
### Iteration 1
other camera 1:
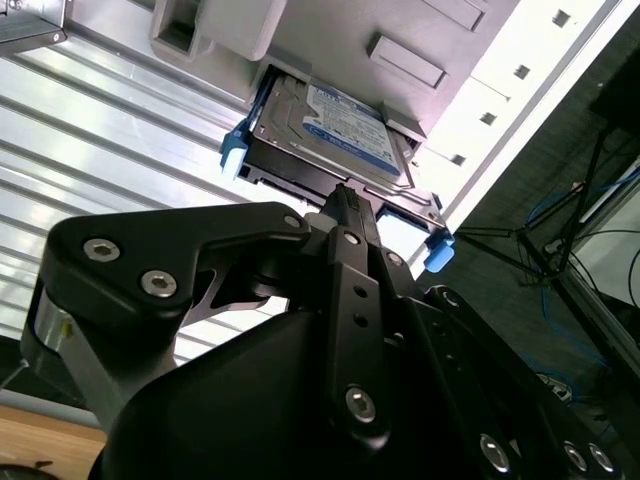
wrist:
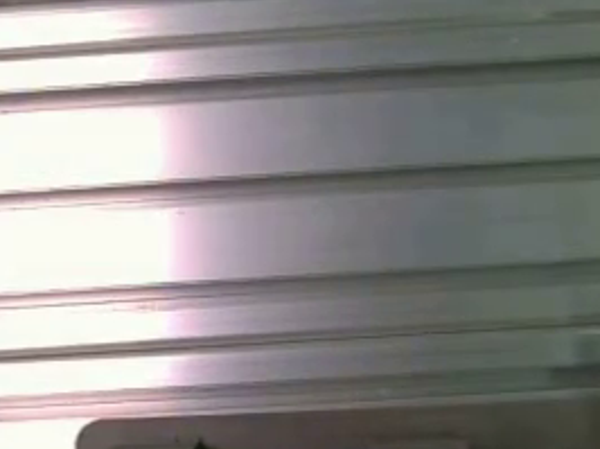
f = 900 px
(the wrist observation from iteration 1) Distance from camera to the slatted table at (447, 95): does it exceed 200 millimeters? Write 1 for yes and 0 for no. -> 1

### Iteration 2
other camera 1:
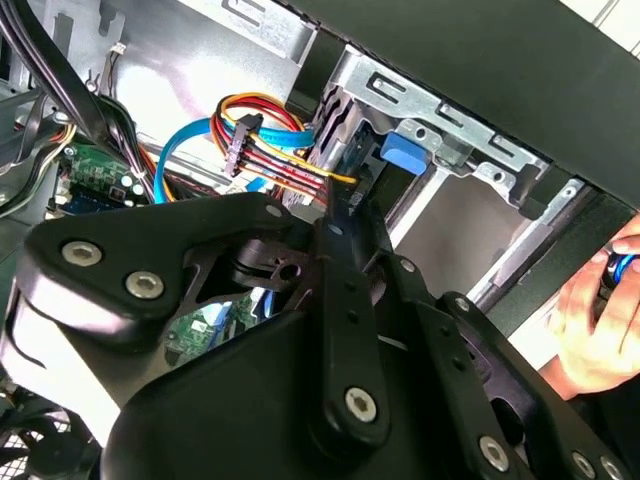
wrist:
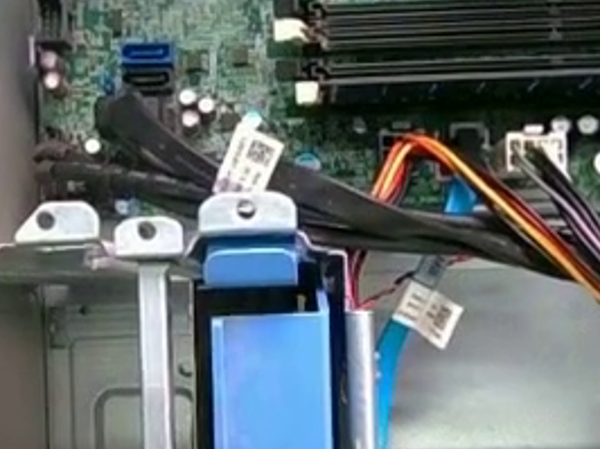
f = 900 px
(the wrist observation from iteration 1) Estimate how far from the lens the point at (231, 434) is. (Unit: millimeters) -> 327
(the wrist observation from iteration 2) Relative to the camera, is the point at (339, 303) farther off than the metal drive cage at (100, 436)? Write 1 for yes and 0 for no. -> 0
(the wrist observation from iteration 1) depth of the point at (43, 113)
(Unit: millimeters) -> 350
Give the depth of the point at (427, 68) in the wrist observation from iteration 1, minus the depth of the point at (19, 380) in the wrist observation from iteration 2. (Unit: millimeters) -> 75
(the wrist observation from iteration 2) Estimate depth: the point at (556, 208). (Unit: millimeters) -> 257
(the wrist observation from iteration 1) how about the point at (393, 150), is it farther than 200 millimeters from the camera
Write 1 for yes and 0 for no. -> 1
